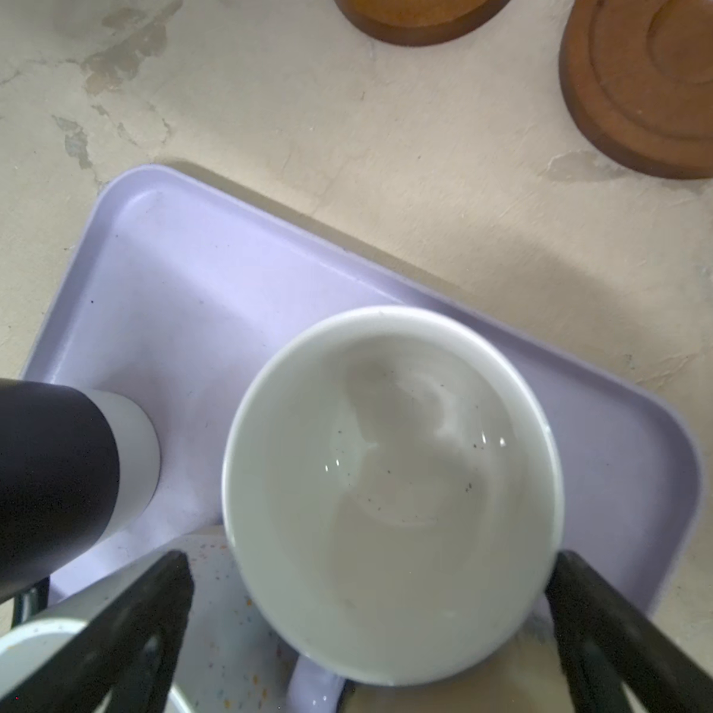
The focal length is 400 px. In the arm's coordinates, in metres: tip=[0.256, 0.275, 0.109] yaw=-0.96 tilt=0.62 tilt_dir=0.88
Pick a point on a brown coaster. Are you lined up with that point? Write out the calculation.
Brown coaster: at (694, 82)
Where the gripper would land if lowered straight down: (403, 493)
Gap right in the picture ≈ 0.129 m
Gap up in the picture ≈ 0.165 m
Picture right, in the arm's axes = (cos(yaw), sin(yaw)) = (cos(-0.96), sin(-0.96)) = (0.574, -0.819)
Picture up, in the arm's axes = (-sin(yaw), cos(yaw)) = (0.819, 0.574)
Move = gap right * picture right + gap up * picture up = 0.129 * (0.574, -0.819) + 0.165 * (0.819, 0.574) = (0.209, -0.011) m
New position = tip + move = (0.256, 0.275) + (0.209, -0.011) = (0.465, 0.264) m
Distance to move = sqrt(0.209^2 + (-0.011)^2) = 0.209 m
Lined up (within 0.02 m)? 0.209 >= 0.02, so no
